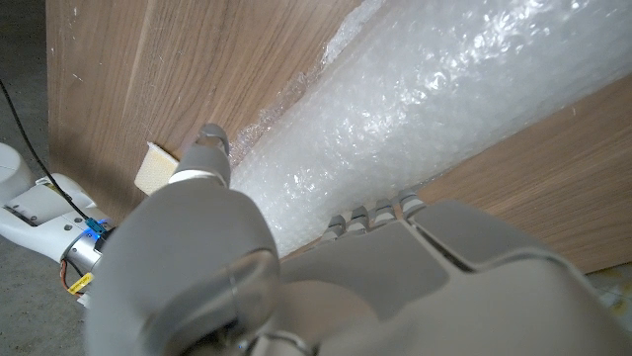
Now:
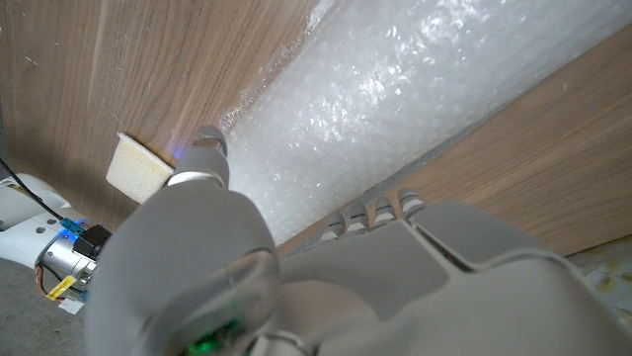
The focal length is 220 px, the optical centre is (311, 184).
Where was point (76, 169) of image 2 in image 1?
[108, 173]
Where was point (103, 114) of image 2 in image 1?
[135, 125]
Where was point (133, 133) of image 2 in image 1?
[161, 142]
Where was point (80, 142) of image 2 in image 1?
[113, 149]
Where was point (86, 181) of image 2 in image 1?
[116, 184]
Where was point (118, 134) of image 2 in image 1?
[148, 143]
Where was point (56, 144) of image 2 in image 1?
[92, 151]
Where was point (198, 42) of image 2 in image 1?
[224, 63]
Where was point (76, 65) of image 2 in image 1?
[115, 82]
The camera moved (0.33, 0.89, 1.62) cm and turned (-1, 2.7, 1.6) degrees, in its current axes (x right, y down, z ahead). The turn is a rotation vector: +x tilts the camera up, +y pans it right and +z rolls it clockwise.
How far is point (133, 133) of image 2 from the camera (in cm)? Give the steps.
Match in image 1: (161, 142)
Lens distortion: small
Corrected for the turn = (161, 142) rotated by (1, -2.7, -1.6) degrees = (144, 141)
Shift in x = 144 - 133 = 11 px
Pixels from centre = 144 - 311 = -167 px
Depth = (focal length · move right - pixels from centre · move ahead) / shift = (220 · 0.33 - (-167) · 1.62) / 11 = (72.6 - (-270.54)) / 11 = 343.14 / 11 = 31.2 cm
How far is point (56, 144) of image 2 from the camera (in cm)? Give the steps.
Match in image 1: (92, 151)
Lens distortion: small
Corrected for the turn = (92, 151) rotated by (1, -2.7, -1.6) degrees = (69, 152)
Shift in x = 69 - 56 = 13 px
Pixels from centre = 69 - 311 = -242 px
Depth = (focal length · move right - pixels from centre · move ahead) / shift = (220 · 0.33 - (-242) · 1.62) / 13 = (72.6 - (-392.04)) / 13 = 464.64 / 13 = 35.7 cm
